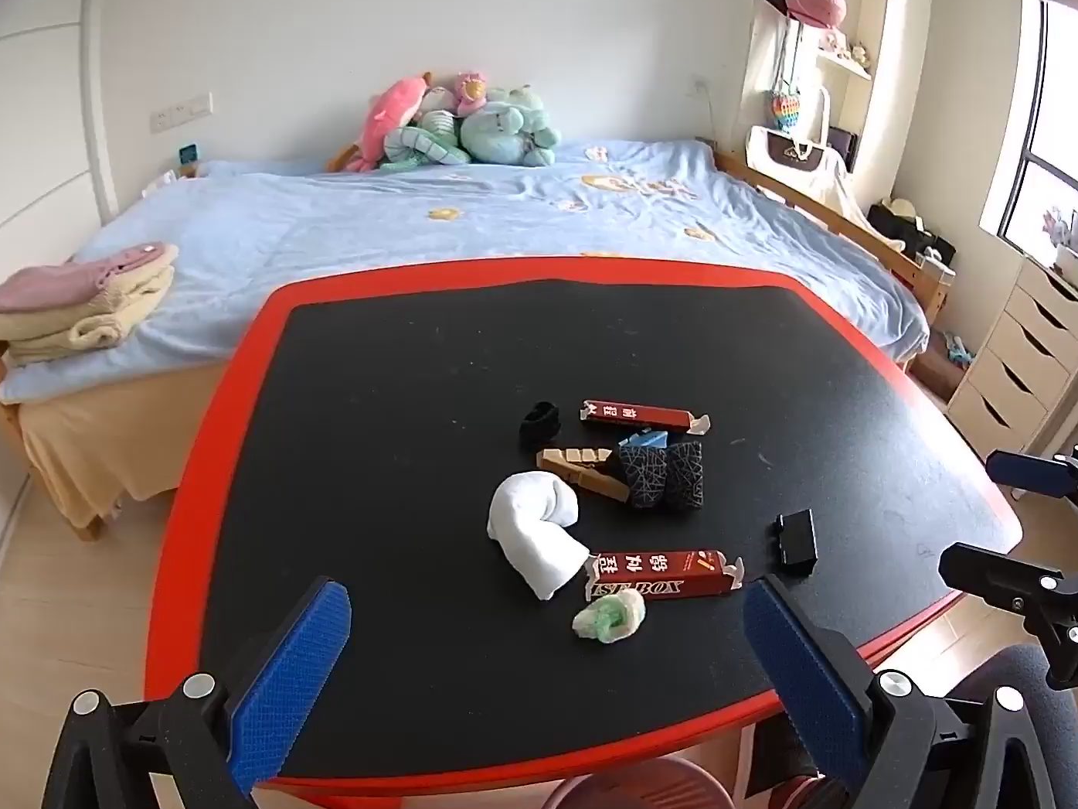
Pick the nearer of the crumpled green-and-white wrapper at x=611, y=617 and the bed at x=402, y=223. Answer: the crumpled green-and-white wrapper
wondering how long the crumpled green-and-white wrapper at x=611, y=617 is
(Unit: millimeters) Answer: Maybe 37 millimeters.
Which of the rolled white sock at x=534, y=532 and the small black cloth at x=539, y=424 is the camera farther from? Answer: My answer is the small black cloth.
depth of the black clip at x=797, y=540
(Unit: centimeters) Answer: Somewhere near 27 centimeters.
